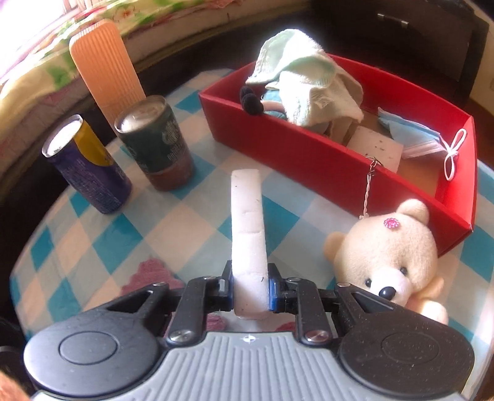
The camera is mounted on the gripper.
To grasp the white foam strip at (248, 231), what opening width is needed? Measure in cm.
1.8 centimeters
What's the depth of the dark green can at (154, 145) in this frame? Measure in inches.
Maybe 7.2 inches.
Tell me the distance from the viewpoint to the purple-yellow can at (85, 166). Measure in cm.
Around 17.3 centimeters.
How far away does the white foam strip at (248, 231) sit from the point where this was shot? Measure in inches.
That's 5.0 inches.
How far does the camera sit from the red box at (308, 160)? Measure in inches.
Looks like 7.3 inches.
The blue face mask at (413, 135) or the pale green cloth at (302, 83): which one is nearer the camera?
The pale green cloth is the nearer one.
